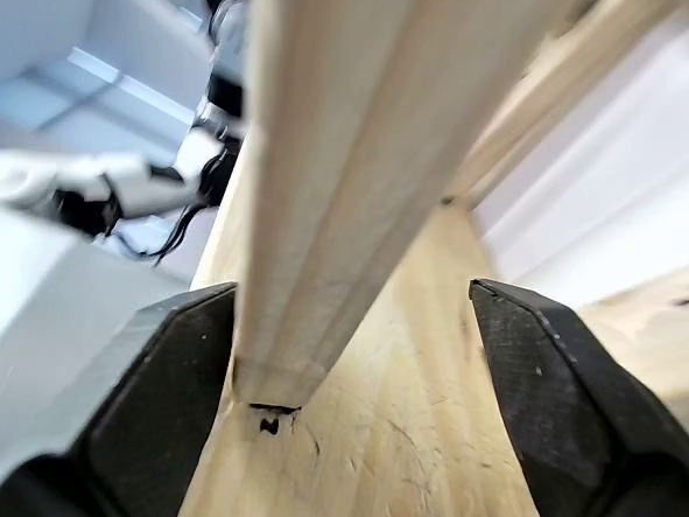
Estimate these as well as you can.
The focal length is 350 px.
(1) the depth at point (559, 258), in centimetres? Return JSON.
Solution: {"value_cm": 16.8}
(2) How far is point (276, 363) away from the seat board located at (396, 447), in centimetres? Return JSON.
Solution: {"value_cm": 5.1}
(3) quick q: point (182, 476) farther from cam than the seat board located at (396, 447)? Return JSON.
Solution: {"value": false}
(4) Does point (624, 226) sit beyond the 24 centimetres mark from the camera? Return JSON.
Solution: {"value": false}
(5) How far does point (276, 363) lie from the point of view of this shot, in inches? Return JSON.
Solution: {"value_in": 3.2}
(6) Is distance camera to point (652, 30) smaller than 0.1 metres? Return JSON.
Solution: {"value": false}
